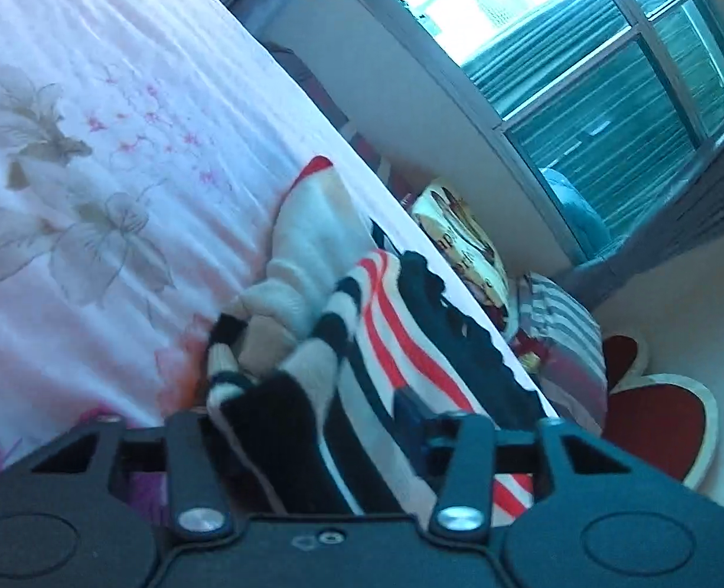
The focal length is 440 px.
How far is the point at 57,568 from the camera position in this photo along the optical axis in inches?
1.69

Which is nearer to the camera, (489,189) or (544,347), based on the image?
(544,347)

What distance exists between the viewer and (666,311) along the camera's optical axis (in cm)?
185.8

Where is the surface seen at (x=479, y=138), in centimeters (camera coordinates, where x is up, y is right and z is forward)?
(64.4, 49.8, 171.5)

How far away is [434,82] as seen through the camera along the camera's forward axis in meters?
1.628

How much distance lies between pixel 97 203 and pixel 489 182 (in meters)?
1.829

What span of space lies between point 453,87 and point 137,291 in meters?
1.788

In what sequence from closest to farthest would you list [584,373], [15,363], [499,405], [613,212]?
[15,363] → [499,405] → [584,373] → [613,212]

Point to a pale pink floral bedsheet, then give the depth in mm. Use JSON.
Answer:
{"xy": [48, 95], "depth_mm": 131}

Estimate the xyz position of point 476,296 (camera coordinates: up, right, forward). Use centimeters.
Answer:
(-0.8, 34.2, 129.1)

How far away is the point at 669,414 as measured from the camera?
140.2 cm

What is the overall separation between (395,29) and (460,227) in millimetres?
867

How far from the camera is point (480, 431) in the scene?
0.316 ft

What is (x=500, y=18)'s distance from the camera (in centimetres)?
165.9

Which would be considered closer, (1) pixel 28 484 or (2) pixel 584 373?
(1) pixel 28 484

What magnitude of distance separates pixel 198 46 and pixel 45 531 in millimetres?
319

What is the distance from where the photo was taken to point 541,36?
5.432 feet

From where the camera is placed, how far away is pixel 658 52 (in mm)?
1423
